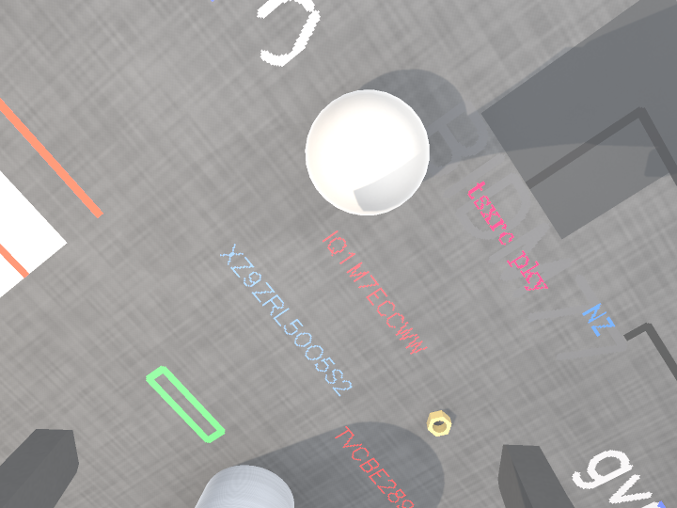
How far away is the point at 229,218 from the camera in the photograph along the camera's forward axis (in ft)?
0.703

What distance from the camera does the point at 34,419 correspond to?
9.89 inches

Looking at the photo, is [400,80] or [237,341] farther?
[237,341]

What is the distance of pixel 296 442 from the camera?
24.9 cm

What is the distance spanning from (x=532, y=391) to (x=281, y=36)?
0.600 ft

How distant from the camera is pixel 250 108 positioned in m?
0.200

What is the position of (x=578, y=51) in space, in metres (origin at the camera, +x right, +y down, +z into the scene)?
(0.086, -0.073, 0.188)

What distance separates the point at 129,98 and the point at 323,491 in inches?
7.85

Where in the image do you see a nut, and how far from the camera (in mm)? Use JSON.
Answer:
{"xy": [438, 428], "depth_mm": 240}

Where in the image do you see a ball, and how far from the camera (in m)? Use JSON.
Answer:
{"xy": [367, 152], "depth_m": 0.161}

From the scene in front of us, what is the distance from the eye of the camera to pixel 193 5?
0.619ft

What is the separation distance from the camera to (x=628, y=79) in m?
0.190

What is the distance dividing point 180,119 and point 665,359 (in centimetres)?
22.6

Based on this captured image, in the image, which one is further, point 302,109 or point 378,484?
point 378,484

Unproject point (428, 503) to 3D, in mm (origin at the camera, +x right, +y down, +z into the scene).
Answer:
(44, 123, 257)

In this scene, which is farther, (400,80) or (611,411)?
(611,411)

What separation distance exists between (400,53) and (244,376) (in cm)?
15.2

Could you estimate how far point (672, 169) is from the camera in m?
0.200

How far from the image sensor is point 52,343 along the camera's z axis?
0.778 ft
